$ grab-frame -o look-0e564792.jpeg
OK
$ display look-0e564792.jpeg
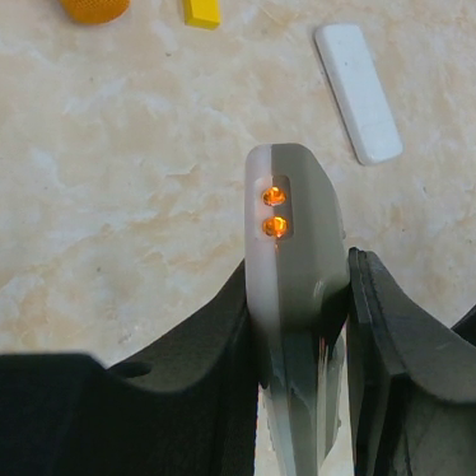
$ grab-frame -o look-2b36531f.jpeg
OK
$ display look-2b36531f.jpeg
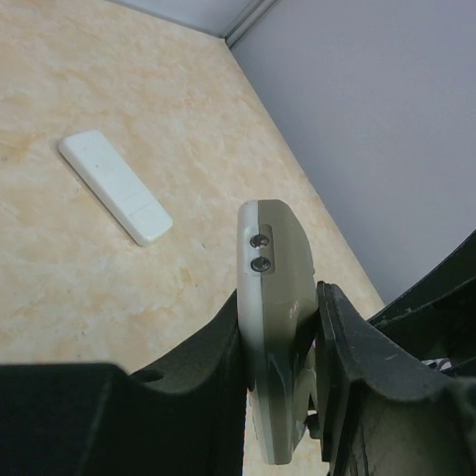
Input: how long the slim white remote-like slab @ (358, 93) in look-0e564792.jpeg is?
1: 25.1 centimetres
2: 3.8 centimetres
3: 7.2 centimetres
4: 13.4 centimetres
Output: 4
